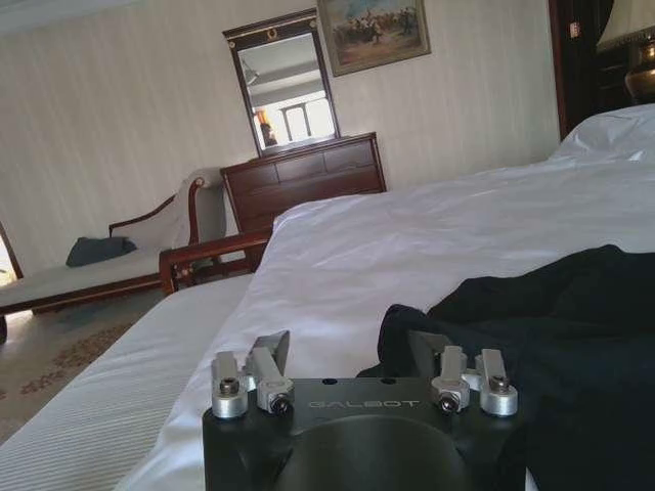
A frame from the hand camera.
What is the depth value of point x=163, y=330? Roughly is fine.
1.1m
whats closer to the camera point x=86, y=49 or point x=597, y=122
point x=597, y=122
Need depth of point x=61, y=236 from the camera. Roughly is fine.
3.5m
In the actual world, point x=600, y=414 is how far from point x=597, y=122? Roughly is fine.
1.5m
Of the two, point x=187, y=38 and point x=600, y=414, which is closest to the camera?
point x=600, y=414
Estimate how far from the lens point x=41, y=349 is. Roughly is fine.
2.6m
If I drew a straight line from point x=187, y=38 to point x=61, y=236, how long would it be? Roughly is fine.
2.0m
